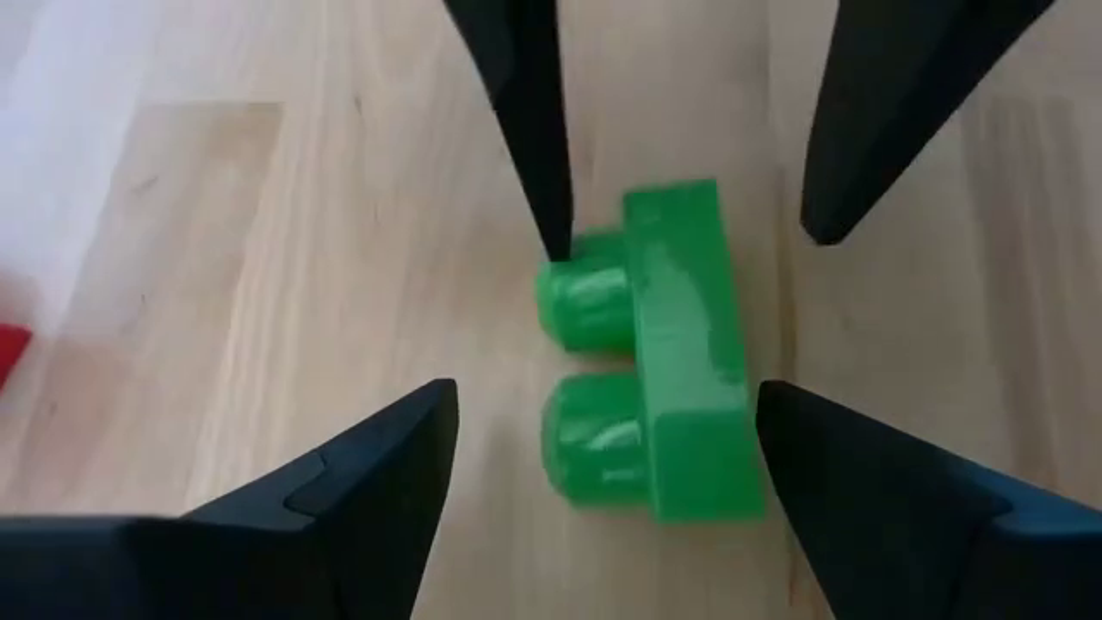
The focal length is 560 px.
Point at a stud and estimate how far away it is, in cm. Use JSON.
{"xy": [577, 302], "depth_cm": 11.5}
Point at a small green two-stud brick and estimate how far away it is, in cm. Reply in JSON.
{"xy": [682, 352], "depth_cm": 9.7}
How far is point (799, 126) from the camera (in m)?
0.145
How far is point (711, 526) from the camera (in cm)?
11.9
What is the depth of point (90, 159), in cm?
16.6
